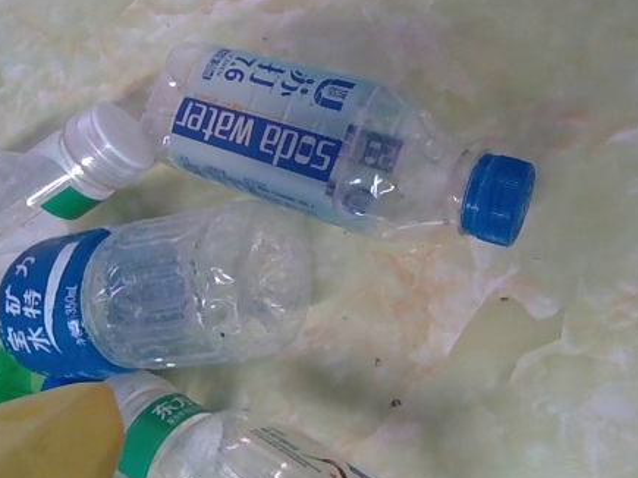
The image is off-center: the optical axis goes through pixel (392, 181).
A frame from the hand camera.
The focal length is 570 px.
Prompt: In the camera frame (x right, y up, z backward), what are the coordinates of the green label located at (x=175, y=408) if the origin is placed at the point where the gripper's fingertips meet? Use cm.
Response: (-9.1, -5.7, -14.0)

